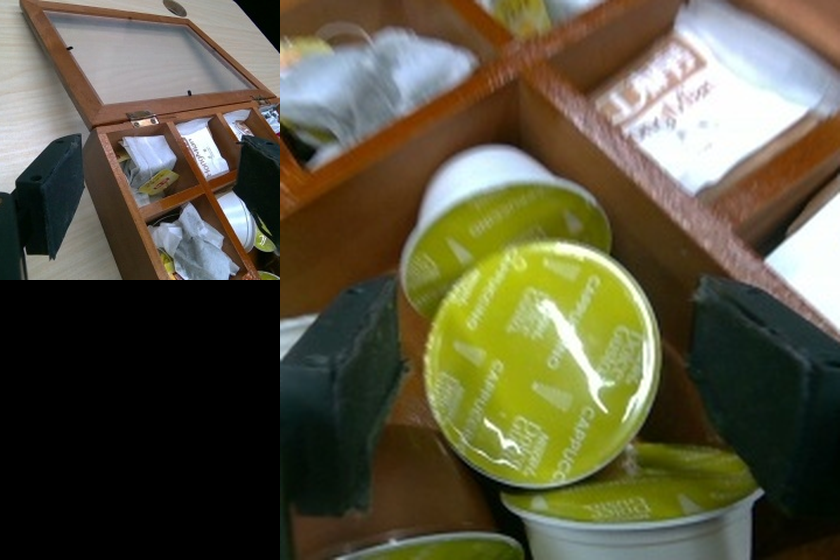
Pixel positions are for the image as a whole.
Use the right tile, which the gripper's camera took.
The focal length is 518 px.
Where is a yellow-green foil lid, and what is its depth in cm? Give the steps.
Position in the image: (542, 359)
Endpoints: (542, 241), (542, 487)
Size in pixels = 487 - 241 = 246 px
Real size: about 4.9 cm
Depth = focal length * real size / size in pixels = 518 * 4.9 / 246 = 10.3 cm
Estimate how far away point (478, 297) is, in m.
0.111
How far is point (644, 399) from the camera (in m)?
0.095
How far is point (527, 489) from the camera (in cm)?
10.2
